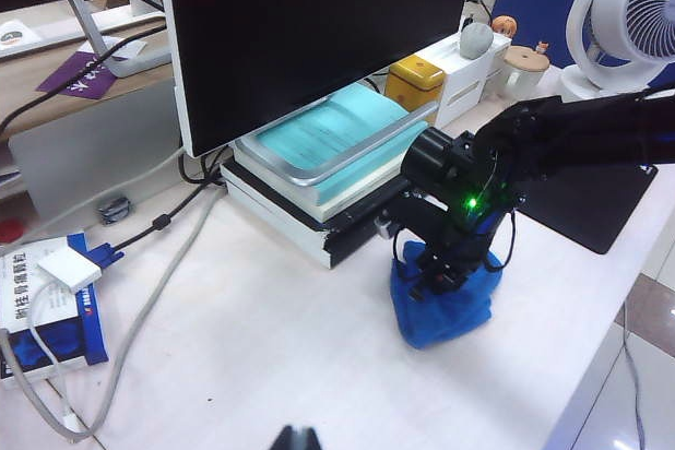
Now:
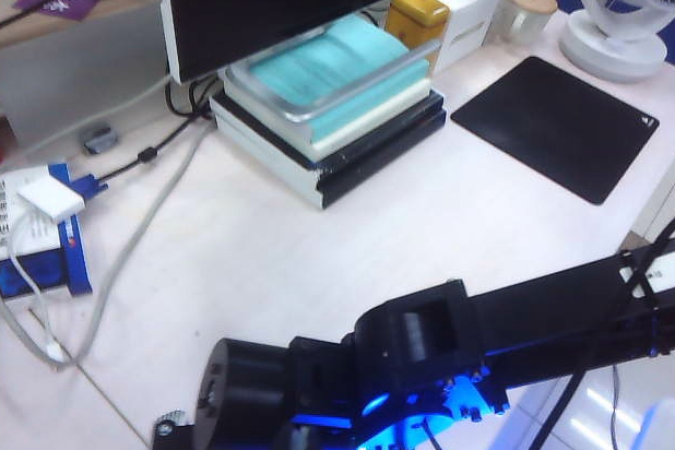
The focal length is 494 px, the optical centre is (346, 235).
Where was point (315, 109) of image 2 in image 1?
[320, 172]
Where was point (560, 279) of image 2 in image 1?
moved
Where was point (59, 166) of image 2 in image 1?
[77, 236]
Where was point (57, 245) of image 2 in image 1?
[74, 314]
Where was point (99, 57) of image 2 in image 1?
[117, 133]
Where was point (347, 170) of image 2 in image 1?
[354, 229]
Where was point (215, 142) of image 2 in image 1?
[226, 207]
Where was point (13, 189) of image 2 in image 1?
[33, 260]
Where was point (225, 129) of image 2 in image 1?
[235, 194]
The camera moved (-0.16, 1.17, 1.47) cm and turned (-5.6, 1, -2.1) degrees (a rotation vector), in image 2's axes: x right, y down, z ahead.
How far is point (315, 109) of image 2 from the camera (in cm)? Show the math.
Same point in image 1: (320, 172)
Lens distortion: small
Corrected for the turn = (320, 172) rotated by (5.6, -1, 2.1) degrees = (314, 121)
Disparity in y = 121 - 109 = 12 px
Pixels from centre = 121 - 235 = -114 px
Depth = (focal length · move down - pixels from centre · move ahead) / disparity = (494 · 1.17 - (-114) · 1.47) / 12 = (577.98 - (-167.58)) / 12 = 745.56 / 12 = 62.1 cm
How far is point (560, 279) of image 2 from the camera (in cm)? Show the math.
Same point in image 1: it moved, so can't triangulate
Depth by eye ≈ 23.3 cm
